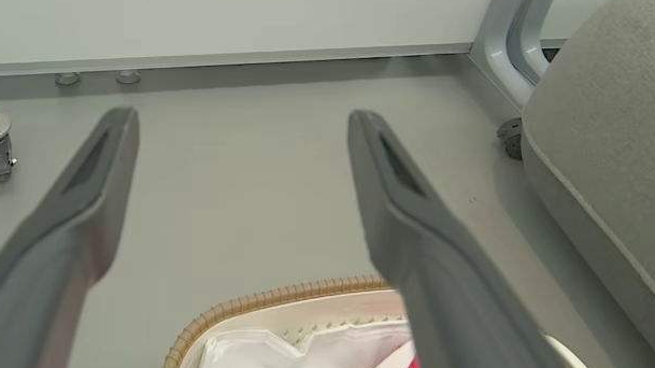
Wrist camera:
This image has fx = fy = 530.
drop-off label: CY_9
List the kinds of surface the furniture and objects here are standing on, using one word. floor
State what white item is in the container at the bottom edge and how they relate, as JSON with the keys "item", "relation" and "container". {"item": "white material", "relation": "in", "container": "basket"}
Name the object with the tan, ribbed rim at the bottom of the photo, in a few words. a basket
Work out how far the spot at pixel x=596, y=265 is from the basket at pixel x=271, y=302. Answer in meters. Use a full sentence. The direct distance between the spot at pixel x=596, y=265 and the basket at pixel x=271, y=302 works out to 0.411 metres.
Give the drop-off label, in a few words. CY_9
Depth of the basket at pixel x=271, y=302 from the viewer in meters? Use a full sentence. The basket at pixel x=271, y=302 lies at roughly 0.457 metres from the camera.
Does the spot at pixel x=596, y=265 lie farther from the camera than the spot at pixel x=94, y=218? yes
